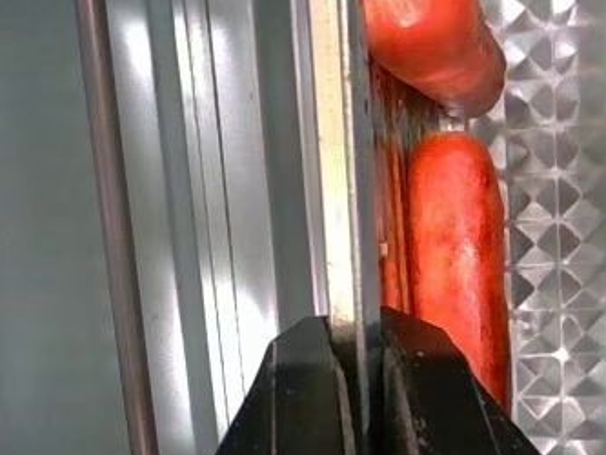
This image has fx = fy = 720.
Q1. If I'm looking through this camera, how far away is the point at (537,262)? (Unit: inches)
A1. About 9.9 in

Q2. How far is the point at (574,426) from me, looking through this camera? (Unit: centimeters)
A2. About 25.1 cm

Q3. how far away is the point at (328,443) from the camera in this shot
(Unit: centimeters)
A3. About 6.6 cm

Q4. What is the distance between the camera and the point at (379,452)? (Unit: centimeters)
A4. About 7.8 cm

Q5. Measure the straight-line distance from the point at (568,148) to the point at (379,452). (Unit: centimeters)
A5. About 19.3 cm

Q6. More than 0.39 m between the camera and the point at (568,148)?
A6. No

